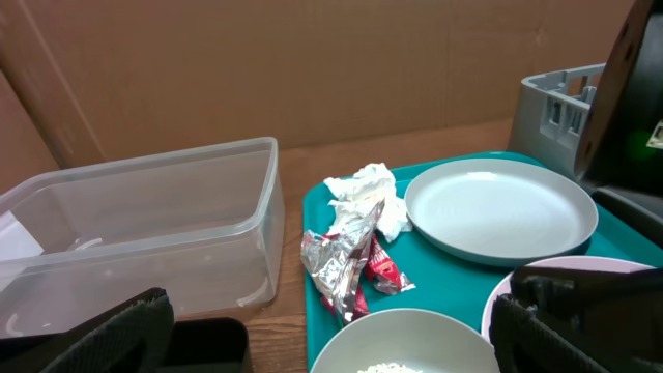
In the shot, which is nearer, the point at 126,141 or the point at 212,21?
the point at 212,21

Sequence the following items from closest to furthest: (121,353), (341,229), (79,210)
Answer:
(121,353)
(341,229)
(79,210)

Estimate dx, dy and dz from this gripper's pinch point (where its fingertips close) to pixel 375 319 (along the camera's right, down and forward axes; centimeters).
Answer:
(2.9, 5.4, 12.7)

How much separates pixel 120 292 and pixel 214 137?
0.390 metres

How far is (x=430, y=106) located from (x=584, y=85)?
0.720ft

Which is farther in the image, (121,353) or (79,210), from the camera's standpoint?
(79,210)

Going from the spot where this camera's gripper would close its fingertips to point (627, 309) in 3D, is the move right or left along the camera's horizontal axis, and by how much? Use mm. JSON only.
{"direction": "right", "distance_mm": 104}

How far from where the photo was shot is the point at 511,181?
40.9 centimetres

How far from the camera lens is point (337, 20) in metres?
0.525

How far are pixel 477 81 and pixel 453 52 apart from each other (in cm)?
6.7

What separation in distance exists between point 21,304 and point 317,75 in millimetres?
470

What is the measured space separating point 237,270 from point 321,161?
30.9 centimetres

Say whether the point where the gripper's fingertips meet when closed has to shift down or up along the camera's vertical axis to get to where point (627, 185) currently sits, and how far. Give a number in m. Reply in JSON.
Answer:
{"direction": "up", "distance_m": 0.034}

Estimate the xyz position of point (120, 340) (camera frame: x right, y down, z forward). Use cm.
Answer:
(-4.6, 3.3, 7.3)

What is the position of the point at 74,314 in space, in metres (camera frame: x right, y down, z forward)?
(-0.232, 0.113, 0.298)

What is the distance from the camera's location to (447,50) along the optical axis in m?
0.545

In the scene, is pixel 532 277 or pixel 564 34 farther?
pixel 564 34

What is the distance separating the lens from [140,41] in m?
0.549

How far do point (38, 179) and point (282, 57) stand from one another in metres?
0.374

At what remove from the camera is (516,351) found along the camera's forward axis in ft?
0.275

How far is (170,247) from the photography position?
0.830 feet

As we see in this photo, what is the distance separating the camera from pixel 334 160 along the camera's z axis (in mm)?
559

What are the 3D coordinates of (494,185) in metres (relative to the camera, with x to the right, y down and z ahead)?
(0.198, -0.002, 0.409)

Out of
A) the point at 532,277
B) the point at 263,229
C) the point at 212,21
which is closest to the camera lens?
the point at 532,277

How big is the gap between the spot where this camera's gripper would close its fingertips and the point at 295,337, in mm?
205

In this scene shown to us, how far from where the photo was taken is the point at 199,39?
54.4 centimetres

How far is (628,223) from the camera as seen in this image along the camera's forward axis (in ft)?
1.026
